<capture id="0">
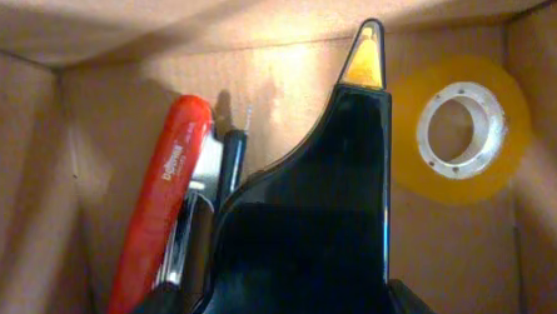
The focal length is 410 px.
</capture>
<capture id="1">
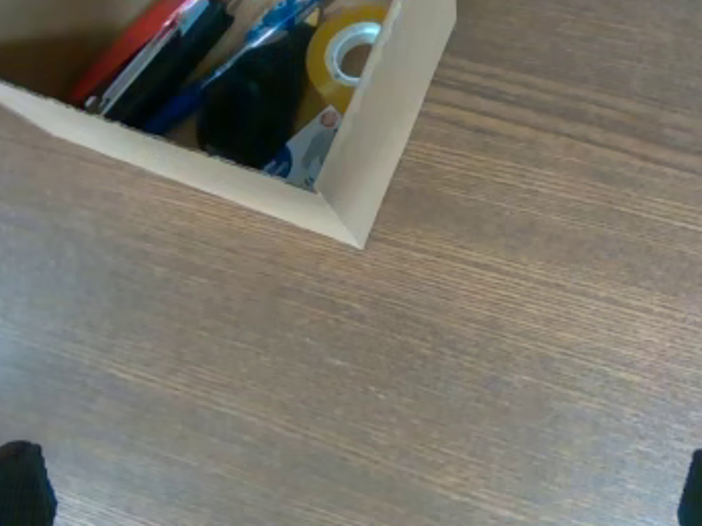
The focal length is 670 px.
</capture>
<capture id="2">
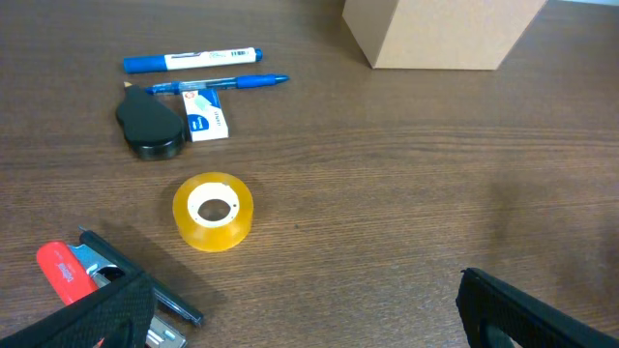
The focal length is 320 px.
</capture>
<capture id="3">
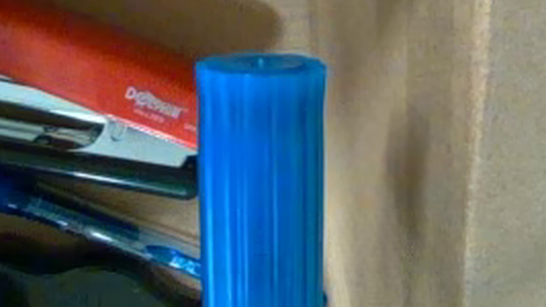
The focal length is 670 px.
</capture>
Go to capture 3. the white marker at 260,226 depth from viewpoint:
7.3 centimetres.
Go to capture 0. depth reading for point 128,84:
16.5 centimetres.
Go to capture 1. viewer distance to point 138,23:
35.8 centimetres.
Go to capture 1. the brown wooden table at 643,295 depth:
30.8 centimetres.
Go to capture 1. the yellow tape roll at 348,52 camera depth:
34.3 centimetres.
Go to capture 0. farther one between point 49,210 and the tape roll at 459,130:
The tape roll at 459,130.
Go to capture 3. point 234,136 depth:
7.2 centimetres.
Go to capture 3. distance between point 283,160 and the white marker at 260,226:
0.8 centimetres.
